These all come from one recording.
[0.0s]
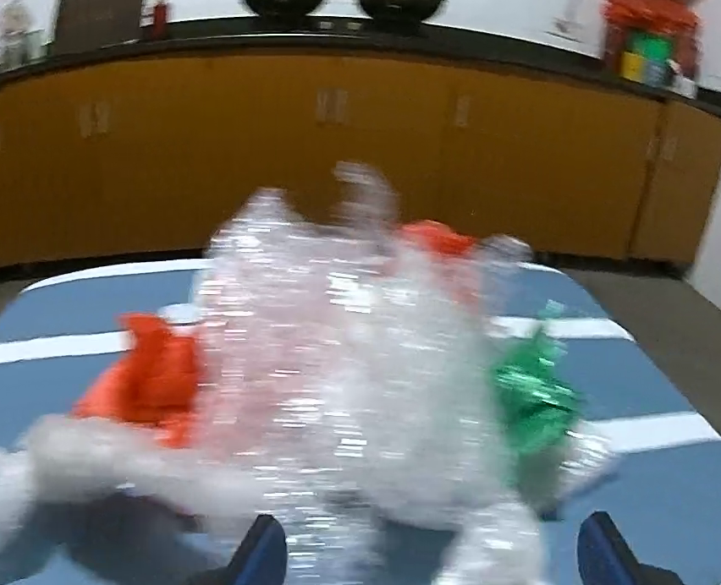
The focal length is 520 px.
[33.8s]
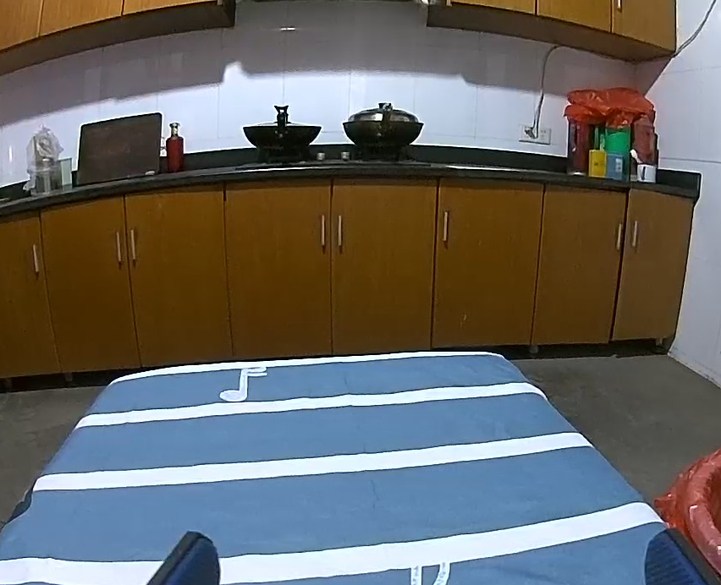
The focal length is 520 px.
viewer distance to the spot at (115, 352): 185.0 centimeters
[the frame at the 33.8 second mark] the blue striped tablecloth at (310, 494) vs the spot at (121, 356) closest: The blue striped tablecloth at (310, 494)
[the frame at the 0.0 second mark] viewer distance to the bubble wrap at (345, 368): 19.8 centimeters
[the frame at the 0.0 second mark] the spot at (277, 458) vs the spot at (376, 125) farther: The spot at (376, 125)
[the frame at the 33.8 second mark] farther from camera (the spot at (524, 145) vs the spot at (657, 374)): The spot at (524, 145)
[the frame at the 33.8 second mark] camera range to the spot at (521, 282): 195.5 centimeters
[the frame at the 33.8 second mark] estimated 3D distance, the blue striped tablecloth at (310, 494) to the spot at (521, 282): 171.0 centimeters
